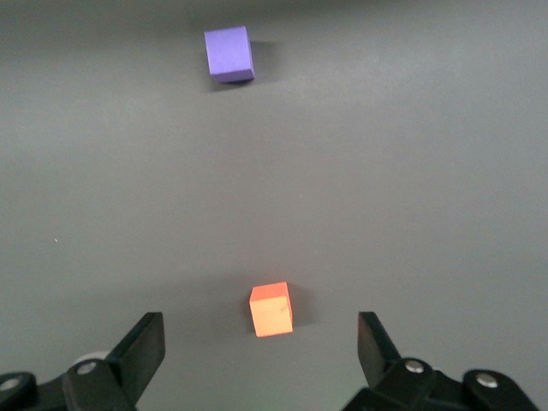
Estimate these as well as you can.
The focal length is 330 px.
Grasp planning: width of the orange block seen at column 271, row 309? Tell me briefly. Probably around 7 cm.
What's the spatial distance between the orange block seen at column 271, row 309 and the purple block seen at column 229, row 53? Tell me briefly. About 40 cm.
